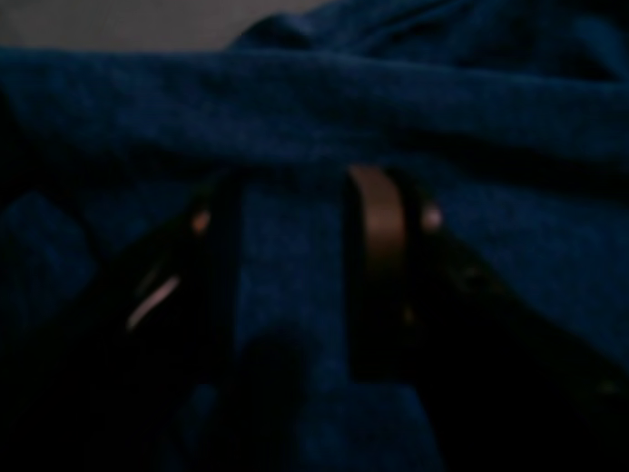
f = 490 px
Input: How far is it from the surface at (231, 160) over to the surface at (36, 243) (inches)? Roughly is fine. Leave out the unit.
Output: 2
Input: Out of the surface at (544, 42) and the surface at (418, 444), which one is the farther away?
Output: surface at (544, 42)
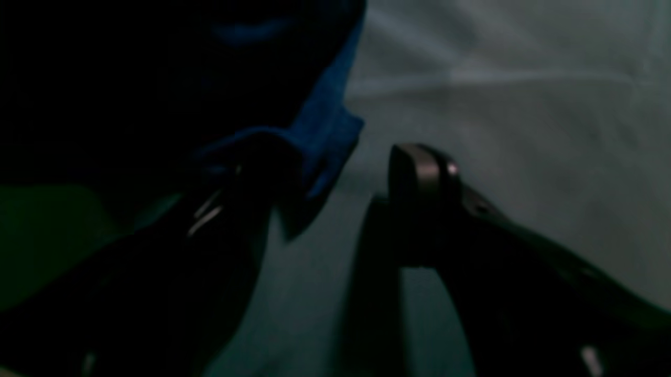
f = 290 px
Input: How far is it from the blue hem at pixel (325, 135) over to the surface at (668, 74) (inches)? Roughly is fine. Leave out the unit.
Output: 8
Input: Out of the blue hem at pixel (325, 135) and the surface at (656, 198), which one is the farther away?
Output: surface at (656, 198)
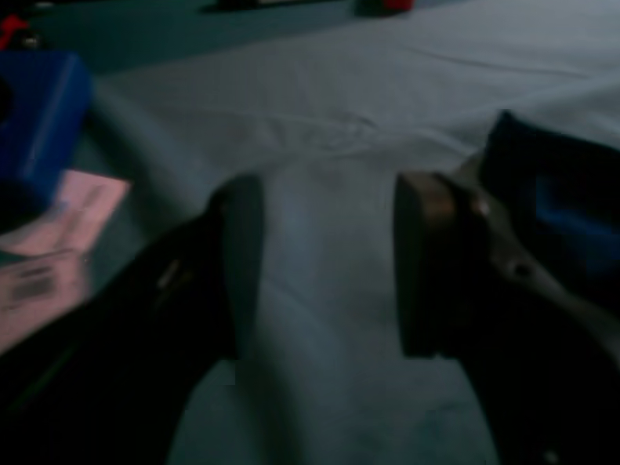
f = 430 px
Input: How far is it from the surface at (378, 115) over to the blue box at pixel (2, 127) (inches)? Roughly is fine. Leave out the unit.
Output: 10
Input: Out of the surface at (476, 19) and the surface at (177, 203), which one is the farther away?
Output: surface at (476, 19)
